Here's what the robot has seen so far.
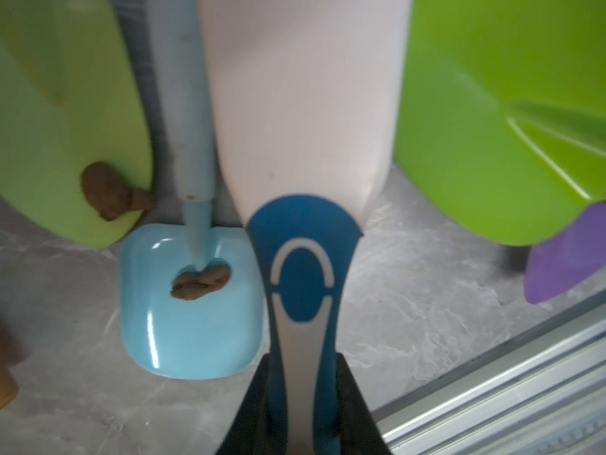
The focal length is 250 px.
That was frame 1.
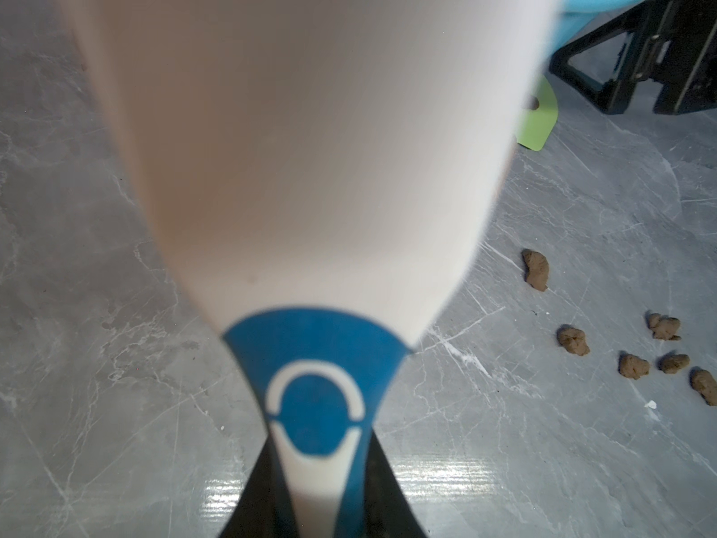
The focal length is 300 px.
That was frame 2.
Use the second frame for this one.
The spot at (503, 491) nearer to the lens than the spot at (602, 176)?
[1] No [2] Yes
[2]

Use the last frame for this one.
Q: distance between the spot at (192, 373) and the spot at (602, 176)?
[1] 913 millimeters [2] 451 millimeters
[2]

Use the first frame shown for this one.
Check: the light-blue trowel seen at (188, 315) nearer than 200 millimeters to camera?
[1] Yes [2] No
[1]

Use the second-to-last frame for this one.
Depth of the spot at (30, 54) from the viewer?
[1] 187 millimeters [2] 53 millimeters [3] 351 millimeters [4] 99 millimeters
[4]

